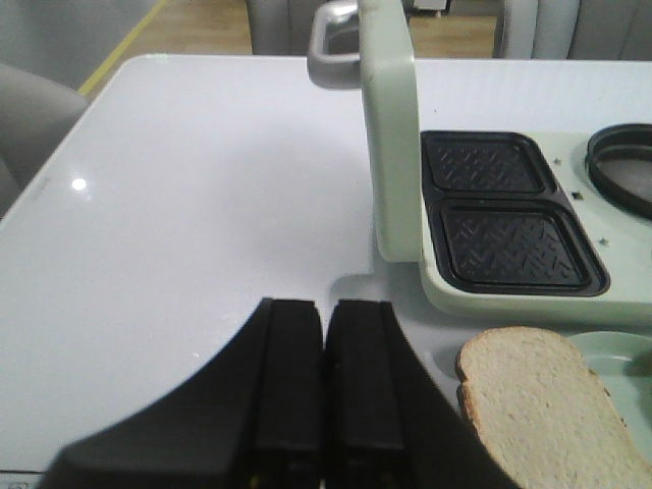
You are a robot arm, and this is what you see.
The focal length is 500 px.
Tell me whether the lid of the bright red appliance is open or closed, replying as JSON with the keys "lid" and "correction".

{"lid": "open", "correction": "The appliance is pale green, not bright red."}

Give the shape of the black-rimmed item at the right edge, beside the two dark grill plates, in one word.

Round

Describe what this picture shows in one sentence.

A black gripper reaches over a white table holding an open pale green appliance with black cooking plates, a slice of bread and a green plate.

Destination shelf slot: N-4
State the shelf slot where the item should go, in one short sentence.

It should go in shelf slot N-4.

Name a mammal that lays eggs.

The platypus

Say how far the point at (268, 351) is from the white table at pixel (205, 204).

Approx. 49.4 centimeters.

